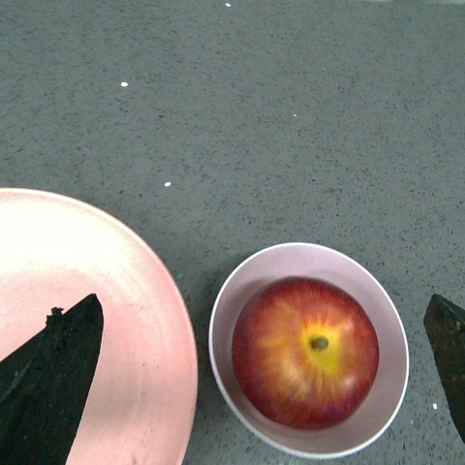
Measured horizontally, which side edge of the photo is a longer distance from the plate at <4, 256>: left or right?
right
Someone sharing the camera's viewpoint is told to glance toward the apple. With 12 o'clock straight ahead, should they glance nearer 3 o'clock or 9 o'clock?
3 o'clock
